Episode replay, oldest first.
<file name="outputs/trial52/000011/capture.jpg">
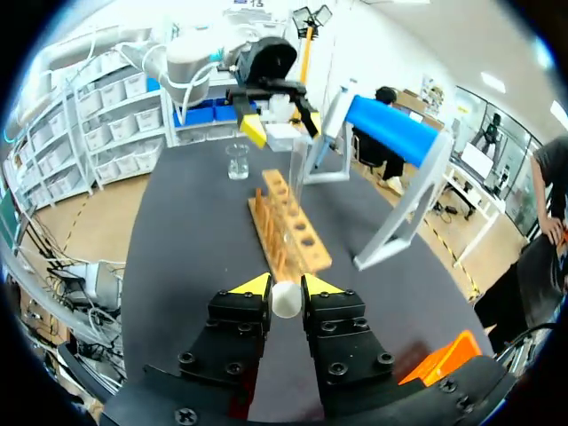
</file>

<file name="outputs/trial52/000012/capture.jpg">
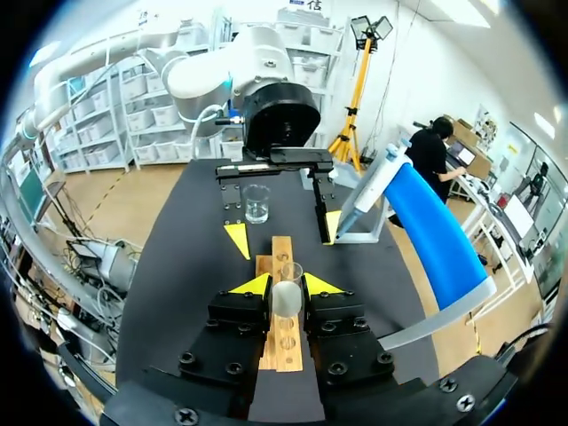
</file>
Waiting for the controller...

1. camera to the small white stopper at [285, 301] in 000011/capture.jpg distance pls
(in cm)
Around 9.3 cm.
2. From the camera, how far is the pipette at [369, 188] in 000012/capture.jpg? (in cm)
Around 28.9 cm.
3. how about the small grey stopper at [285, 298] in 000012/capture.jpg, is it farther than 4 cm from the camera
Yes.
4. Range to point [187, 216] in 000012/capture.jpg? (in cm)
Around 46.8 cm.
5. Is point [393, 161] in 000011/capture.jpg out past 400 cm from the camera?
No.
